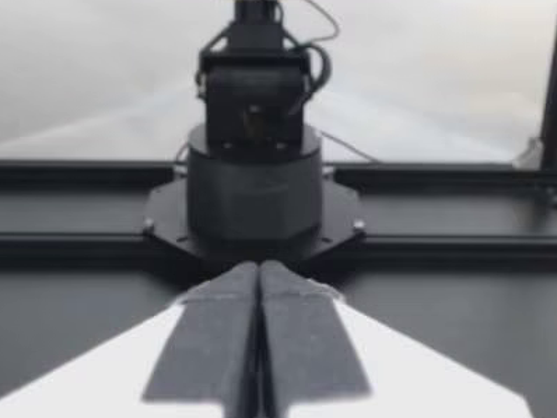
- point x=84, y=115 z distance from camera: 104 centimeters
- real distance point x=210, y=232 to point x=372, y=153: 33 centimeters
- measured depth of point x=480, y=77: 101 centimeters
- point x=137, y=143 range from camera: 105 centimeters
- larger camera distance point x=210, y=232 or point x=372, y=153: Point x=372, y=153
- estimated depth of point x=535, y=332: 69 centimeters
